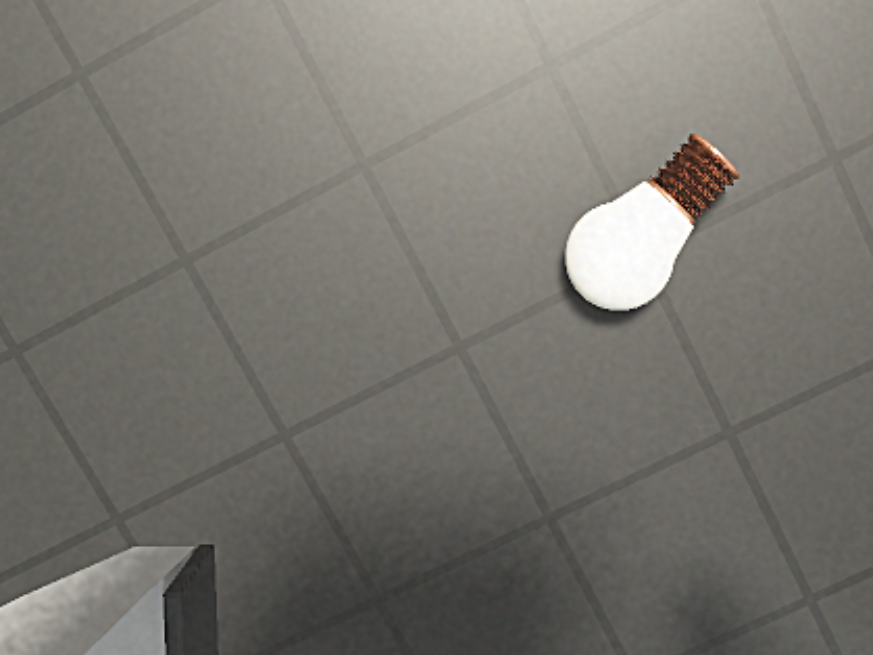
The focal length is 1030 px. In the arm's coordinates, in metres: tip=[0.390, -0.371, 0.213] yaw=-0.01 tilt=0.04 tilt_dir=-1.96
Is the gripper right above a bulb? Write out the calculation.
Bulb: pixel (644, 228)
Spot straight below the gripper: (523, 370)
Offset right in the picture ~ 0.023 m
Offset up in the picture ~ 0.034 m
Picture right, in the arm's axes = (cos(yaw), sin(yaw)) = (cos(-0.01), sin(-0.01)) = (1.000, -0.010)
Picture up, in the arm's axes = (-sin(yaw), cos(yaw)) = (0.010, 1.000)
Move = offset right * picture right + offset up * picture up = 0.023 * (1.000, -0.010) + 0.034 * (0.010, 1.000) = (0.023, 0.034) m
Goal = tip + move = (0.390, -0.371) + (0.023, 0.034) = (0.413, -0.337) m
Distance to move = sqrt(0.023**2 + 0.034**2) = 0.041 m
Lined up (within 0.02 m)? 0.041 >= 0.02, so no
